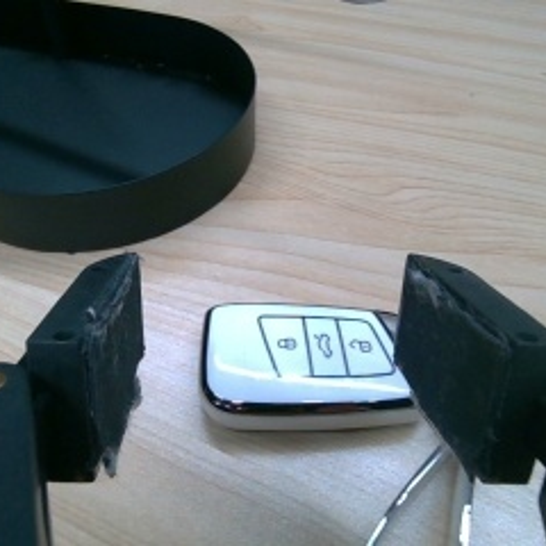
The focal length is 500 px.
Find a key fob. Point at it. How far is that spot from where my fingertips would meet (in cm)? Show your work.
Where the fingertips would meet: at (270, 301), depth ≈ 11.2 cm
Key fob: at (301, 374), depth ≈ 14.1 cm
Forward = object depth - fingertip depth = 14.1 - 11.2 = 2.9 cm
Right of the fingertips ≈ 1.1 cm
Down from the fingertips ≈ 2.2 cm
Straight-line distance = √(forward² + right² + down²) = √(2.9² + 1.1² + 2.2²) = 3.8 cm
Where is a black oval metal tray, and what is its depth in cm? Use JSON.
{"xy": [42, 121], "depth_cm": 25.9}
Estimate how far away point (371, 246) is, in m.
0.20
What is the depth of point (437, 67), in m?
0.29
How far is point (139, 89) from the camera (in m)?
0.28
